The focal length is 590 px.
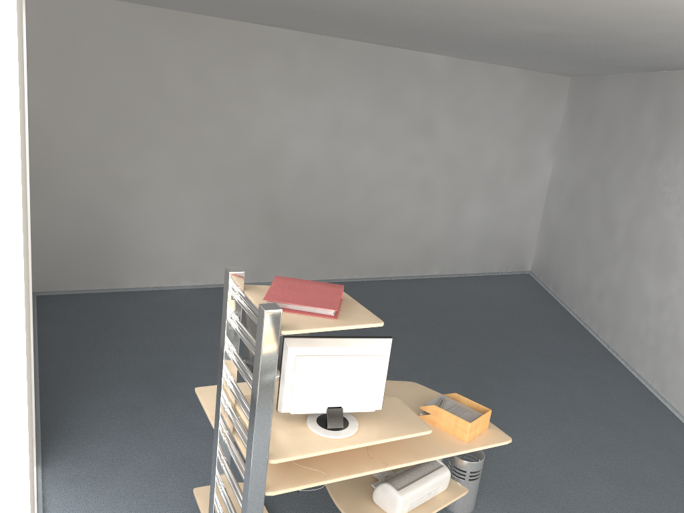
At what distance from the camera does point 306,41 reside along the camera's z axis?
670 centimetres

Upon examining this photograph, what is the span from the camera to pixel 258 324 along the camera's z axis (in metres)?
2.31

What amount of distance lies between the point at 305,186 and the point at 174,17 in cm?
234

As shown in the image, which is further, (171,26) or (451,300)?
(451,300)

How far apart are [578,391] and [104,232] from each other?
5.02 m

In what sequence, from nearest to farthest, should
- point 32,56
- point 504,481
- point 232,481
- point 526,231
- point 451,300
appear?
point 232,481 < point 504,481 < point 32,56 < point 451,300 < point 526,231

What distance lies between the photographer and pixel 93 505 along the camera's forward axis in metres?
3.33

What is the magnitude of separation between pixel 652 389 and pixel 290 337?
14.7 feet

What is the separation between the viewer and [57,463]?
12.0ft

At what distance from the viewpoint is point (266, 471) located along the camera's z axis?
2475 millimetres

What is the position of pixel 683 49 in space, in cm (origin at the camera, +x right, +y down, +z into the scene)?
(252, -153, 437)

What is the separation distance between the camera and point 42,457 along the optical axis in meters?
3.68

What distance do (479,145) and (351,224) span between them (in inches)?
85.9

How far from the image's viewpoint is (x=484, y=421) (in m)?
3.16

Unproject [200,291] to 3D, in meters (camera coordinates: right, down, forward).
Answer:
(-1.63, 0.41, 6.84)

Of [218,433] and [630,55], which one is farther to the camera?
[630,55]

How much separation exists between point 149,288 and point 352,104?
3214 millimetres

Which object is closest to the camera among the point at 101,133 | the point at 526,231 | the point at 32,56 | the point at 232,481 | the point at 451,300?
the point at 232,481

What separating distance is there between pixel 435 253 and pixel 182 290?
11.8 feet

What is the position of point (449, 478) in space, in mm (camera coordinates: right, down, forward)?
(604, 1251, 3335)

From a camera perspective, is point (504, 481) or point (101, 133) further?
point (101, 133)

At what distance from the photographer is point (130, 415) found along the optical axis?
425 cm

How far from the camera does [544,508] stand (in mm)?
3778
